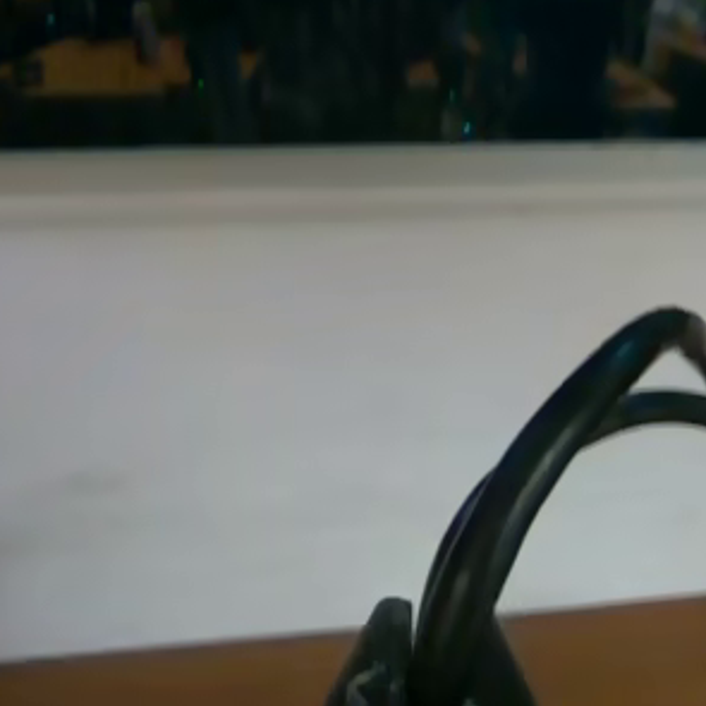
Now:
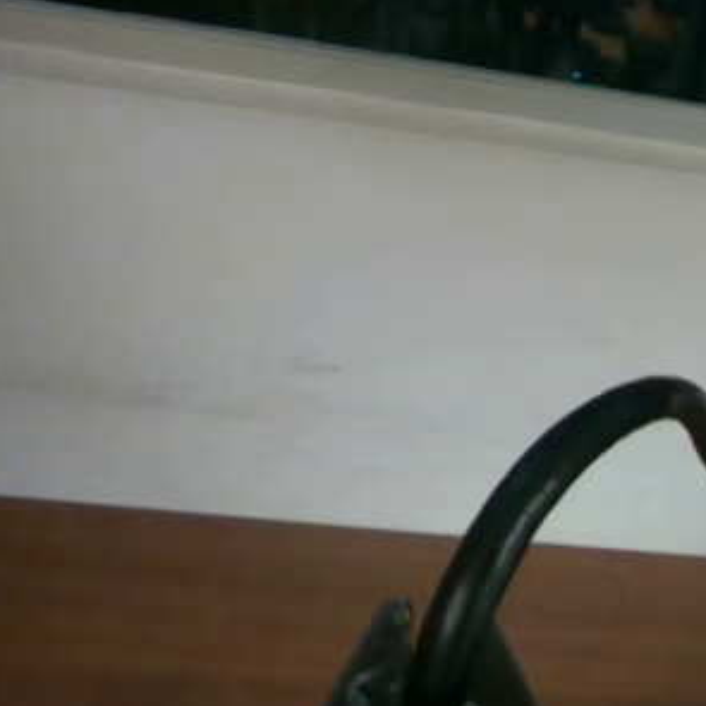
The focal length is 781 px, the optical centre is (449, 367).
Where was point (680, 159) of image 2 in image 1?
[413, 204]
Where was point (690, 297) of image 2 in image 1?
[474, 343]
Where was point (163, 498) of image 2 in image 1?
out of view
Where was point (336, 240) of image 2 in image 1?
[78, 350]
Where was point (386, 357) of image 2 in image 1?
[172, 461]
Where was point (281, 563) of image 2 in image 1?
[113, 699]
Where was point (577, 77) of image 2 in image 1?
[311, 139]
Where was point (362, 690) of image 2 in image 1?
on the gripper
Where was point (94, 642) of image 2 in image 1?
out of view
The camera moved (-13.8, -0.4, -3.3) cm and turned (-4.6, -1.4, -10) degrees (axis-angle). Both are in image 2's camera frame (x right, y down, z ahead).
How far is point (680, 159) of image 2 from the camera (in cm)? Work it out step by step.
In image 1: (413, 204)
Lens distortion: small
Without the rotation = (413, 204) rotated by (4.6, 1.4, 10) degrees = (466, 135)
Shift in x = 466 - 680 = -214 px
Pixels from centre = 466 - 449 = 17 px
Depth = (focal length · move right - pixels from centre · move ahead) / shift = (781 · (-13.8) - 17 · (-3.3)) / (-214) = (-10777.8 - (-56.1)) / (-214) = -10721.7 / (-214) = 50.1 cm
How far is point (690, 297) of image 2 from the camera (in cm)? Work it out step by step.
In image 1: (474, 343)
Lens distortion: small
Without the rotation = (474, 343) rotated by (4.6, 1.4, 10) degrees = (503, 287)
Shift in x = 503 - 690 = -187 px
Pixels from centre = 503 - 449 = 54 px
Depth = (focal length · move right - pixels from centre · move ahead) / shift = (781 · (-13.8) - 54 · (-3.3)) / (-187) = (-10777.8 - (-178.2)) / (-187) = -10599.6 / (-187) = 56.7 cm
